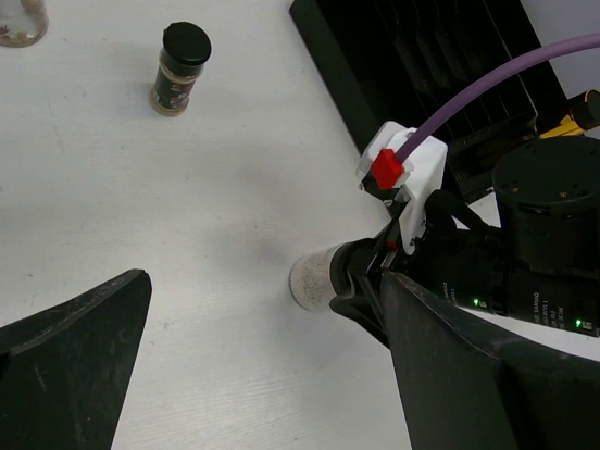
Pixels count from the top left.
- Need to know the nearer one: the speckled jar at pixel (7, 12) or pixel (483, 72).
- The speckled jar at pixel (7, 12).
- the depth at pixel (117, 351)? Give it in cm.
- Roughly 12.0 centimeters.
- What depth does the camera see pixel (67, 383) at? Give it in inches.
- Roughly 3.6 inches.
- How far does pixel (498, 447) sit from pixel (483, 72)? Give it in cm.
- Roughly 69.1 centimeters.
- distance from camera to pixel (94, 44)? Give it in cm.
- Roughly 42.6 centimeters.
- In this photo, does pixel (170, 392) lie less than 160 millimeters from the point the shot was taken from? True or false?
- False.
